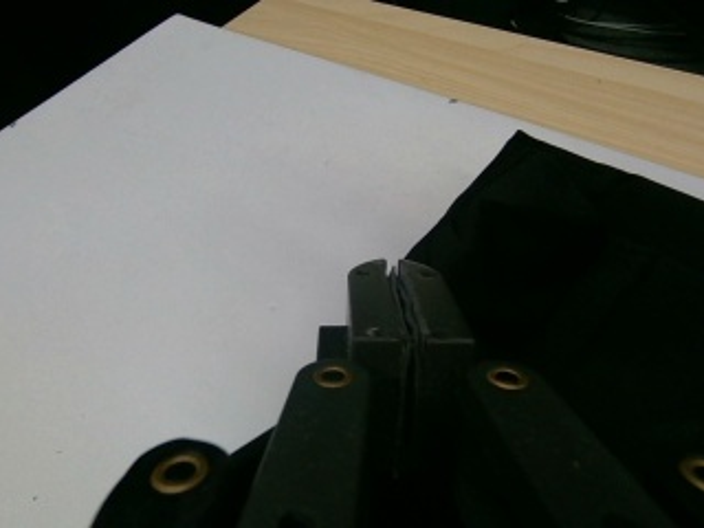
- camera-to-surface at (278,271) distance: 175 mm
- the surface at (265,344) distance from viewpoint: 158 mm
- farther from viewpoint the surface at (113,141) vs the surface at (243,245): the surface at (113,141)
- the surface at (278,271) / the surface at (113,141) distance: 127 mm
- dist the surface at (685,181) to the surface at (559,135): 48 mm
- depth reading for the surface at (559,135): 197 mm
